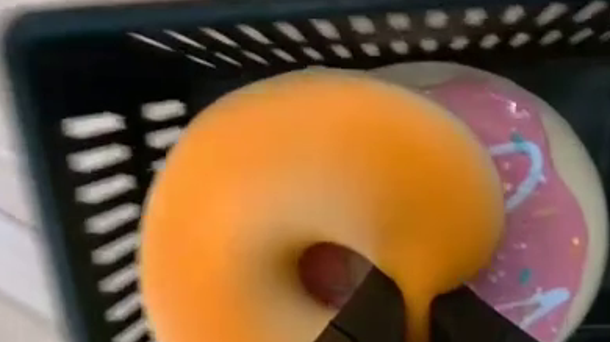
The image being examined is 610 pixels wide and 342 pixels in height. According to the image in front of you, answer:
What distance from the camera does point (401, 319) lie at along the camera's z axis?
3.00 inches

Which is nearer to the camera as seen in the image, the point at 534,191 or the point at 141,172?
the point at 534,191

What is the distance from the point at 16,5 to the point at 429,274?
0.139 meters

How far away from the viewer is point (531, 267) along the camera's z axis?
0.103 meters

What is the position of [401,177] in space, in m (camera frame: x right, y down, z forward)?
(0.017, 0.001, 0.088)

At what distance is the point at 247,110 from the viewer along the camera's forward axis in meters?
0.095

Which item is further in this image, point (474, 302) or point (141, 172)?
point (141, 172)

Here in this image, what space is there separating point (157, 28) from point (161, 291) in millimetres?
50

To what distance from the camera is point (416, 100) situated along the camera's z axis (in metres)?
0.089

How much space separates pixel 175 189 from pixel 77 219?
0.075ft

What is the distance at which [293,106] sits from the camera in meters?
0.092

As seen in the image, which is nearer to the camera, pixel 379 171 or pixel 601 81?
pixel 379 171

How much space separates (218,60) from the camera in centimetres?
12.2

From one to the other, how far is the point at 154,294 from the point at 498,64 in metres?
0.100

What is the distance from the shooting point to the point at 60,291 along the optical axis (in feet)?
0.349

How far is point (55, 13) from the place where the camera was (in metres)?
0.093

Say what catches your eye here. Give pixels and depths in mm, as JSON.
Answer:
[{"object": "orange doughnut", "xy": [290, 216], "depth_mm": 94}, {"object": "pink-iced doughnut", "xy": [546, 216], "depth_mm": 103}, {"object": "black slotted basket", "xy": [55, 153], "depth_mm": 102}]

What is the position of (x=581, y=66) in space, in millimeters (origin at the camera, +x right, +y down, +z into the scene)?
(73, -28, 128)
